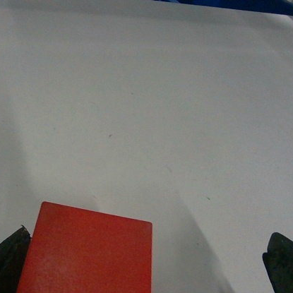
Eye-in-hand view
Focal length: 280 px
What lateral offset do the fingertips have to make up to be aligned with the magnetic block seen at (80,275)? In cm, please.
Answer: left: 2.0 cm
